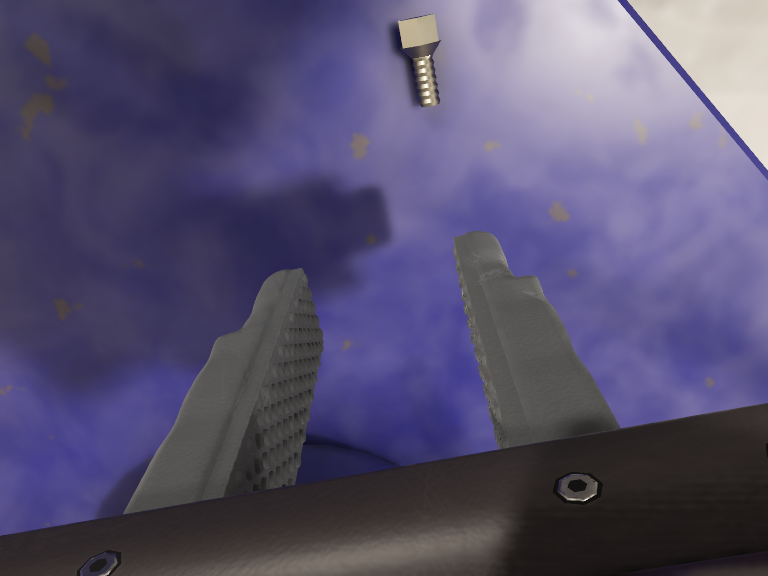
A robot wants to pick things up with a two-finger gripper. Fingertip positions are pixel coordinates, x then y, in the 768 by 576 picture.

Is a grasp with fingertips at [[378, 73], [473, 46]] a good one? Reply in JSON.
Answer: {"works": true}

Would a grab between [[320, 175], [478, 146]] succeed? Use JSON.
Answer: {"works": false, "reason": "misses"}

